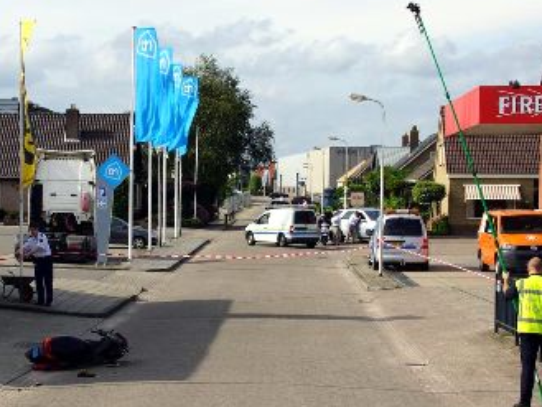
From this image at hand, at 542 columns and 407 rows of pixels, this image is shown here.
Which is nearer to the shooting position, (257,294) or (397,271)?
(257,294)

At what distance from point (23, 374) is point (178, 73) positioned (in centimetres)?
3040

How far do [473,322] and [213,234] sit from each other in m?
48.0

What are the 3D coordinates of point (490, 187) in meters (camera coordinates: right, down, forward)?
(12.70, -0.94, 70.86)

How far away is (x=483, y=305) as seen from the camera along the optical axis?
2562 cm

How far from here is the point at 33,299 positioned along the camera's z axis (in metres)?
25.2

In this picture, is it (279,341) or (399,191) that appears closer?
(279,341)

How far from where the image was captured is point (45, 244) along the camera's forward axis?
77.9 ft

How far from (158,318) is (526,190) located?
51.0 m

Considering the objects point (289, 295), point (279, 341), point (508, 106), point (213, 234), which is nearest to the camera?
point (279, 341)

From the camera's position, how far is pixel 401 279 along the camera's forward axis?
34835 millimetres

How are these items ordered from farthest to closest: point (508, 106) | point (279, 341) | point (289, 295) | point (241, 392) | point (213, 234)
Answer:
point (213, 234) > point (508, 106) > point (289, 295) > point (279, 341) > point (241, 392)

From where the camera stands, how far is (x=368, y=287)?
31.8 metres

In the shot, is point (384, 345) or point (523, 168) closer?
point (384, 345)

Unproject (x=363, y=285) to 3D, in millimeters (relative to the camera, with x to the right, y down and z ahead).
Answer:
(2499, 2237, 32789)

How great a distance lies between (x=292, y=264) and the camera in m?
42.2

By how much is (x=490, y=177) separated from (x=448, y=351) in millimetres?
54601

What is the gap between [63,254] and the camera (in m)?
39.5

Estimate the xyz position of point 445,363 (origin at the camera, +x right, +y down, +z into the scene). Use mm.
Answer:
(2459, 2254, 17061)

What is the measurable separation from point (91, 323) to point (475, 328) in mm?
7065

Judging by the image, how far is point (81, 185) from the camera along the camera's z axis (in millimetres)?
42681

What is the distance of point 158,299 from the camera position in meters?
28.4

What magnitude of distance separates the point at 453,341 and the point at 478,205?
159ft
